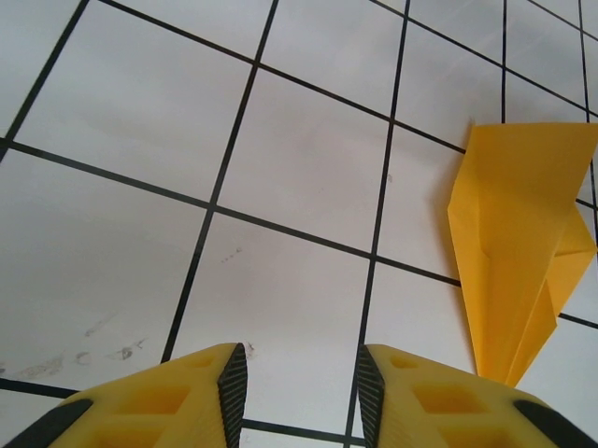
Estimate how far from the lens the paper plane seen at (519, 253) is. Somewhere near 23.3 cm.
Estimate how far from the lens the point at (183, 287) is. Somewhere near 18.4 cm.
Estimate how far from the lens the point at (342, 302) is. Somewhere near 21.0 cm.
Estimate how far from the lens the point at (243, 282) is. Somewhere near 19.4 cm.
Estimate how far from the lens the point at (213, 160) is. Somewhere near 20.6 cm.
Estimate how far from the lens the point at (247, 278) is. Somewhere near 19.5 cm.
What's the z-distance of the point at (32, 168) from the camera? Estimated at 17.4 cm.
